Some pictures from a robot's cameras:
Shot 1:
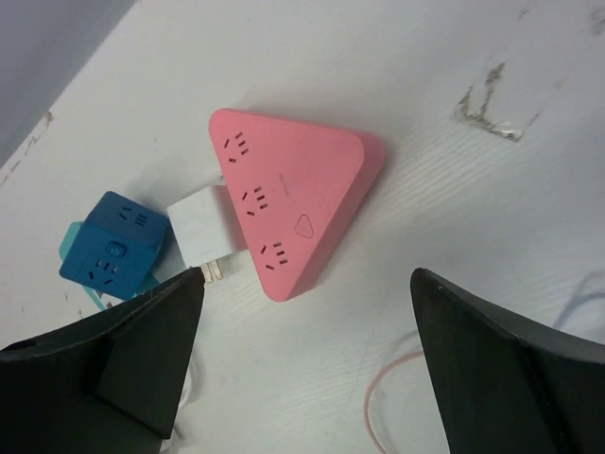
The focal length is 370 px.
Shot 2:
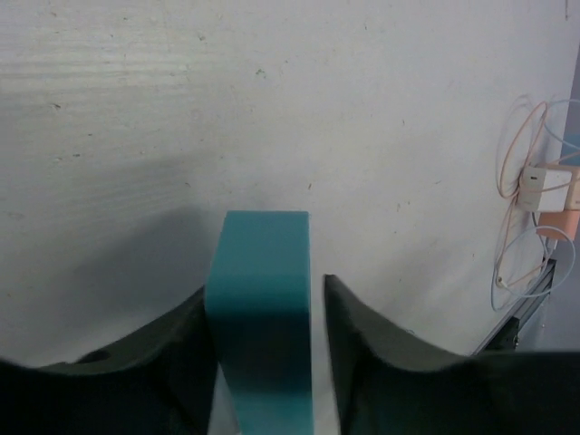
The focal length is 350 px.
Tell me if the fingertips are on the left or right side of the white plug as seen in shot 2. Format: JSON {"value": "left"}
